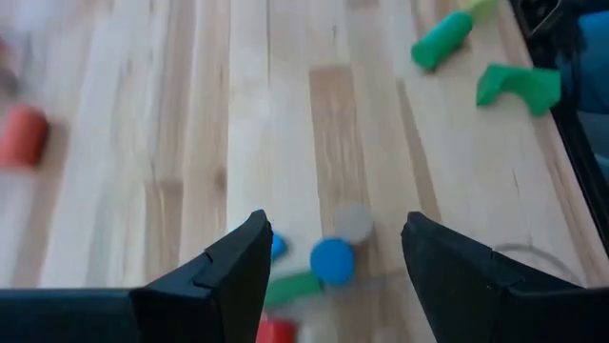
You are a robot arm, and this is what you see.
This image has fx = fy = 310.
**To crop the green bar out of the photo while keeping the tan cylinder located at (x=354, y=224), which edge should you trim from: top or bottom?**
bottom

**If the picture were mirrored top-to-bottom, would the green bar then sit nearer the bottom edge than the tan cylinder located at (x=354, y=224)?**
no

